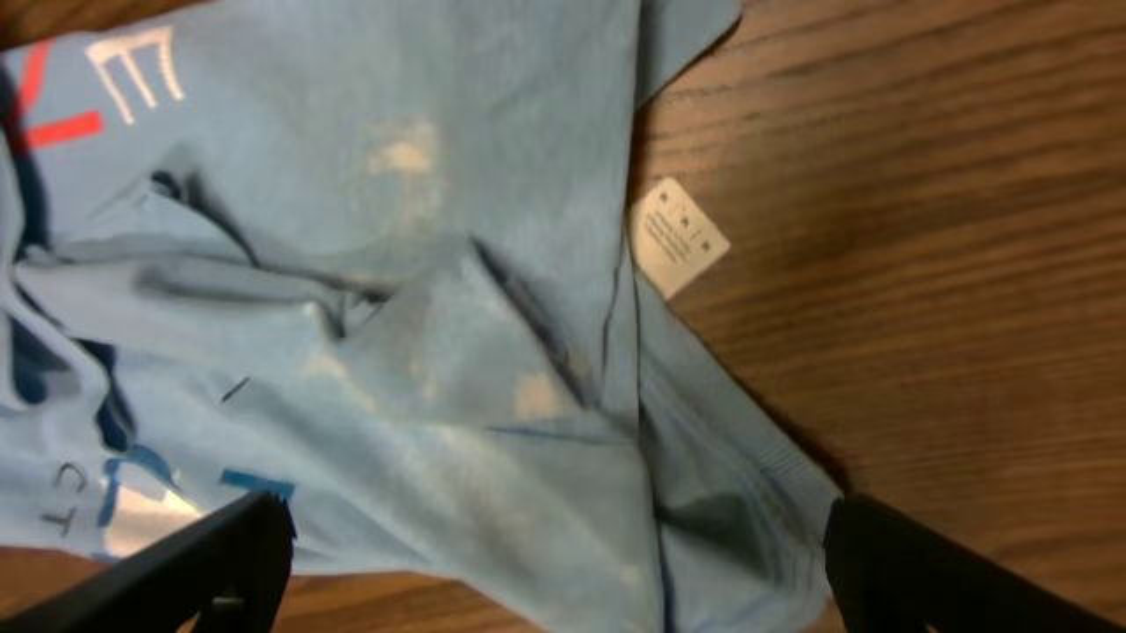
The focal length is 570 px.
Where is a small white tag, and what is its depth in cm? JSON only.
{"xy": [678, 243], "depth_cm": 15.9}
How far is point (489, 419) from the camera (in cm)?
15.4
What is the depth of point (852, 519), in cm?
8.7
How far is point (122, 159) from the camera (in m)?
0.18
